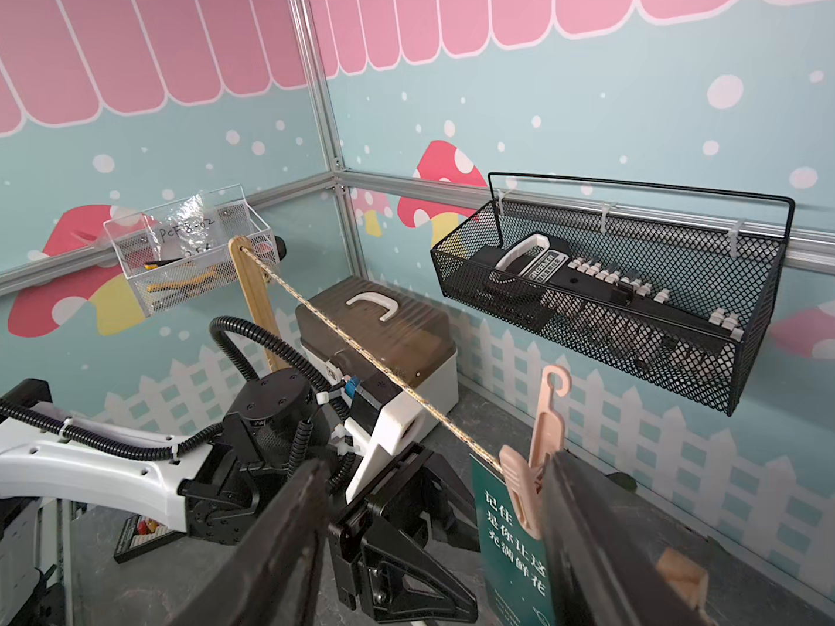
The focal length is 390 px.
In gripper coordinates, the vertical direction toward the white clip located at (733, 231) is down.
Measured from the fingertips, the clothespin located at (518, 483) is 10.1 centimetres away.
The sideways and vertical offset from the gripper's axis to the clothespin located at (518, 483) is 3.5 centimetres to the right and 7.5 centimetres down.
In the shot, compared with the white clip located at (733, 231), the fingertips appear lower.
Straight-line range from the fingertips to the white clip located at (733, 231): 44.4 centimetres.
